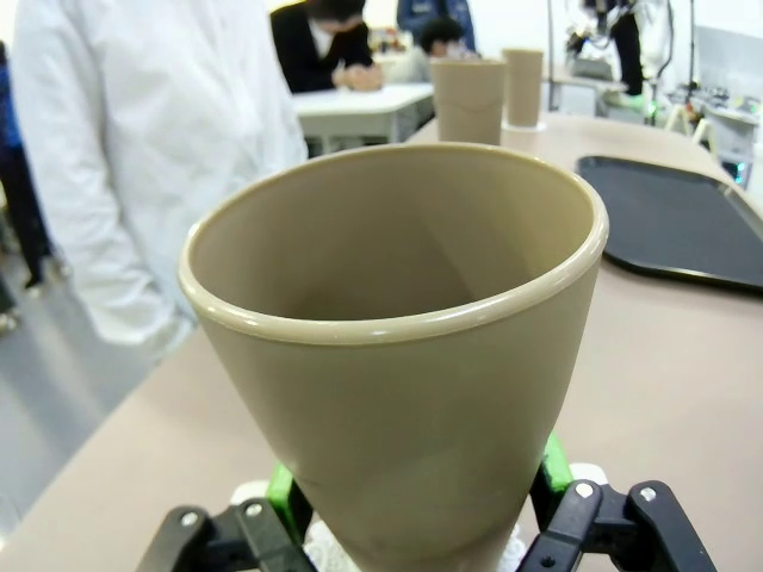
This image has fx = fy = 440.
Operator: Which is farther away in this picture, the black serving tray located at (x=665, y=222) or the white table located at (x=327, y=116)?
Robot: the white table
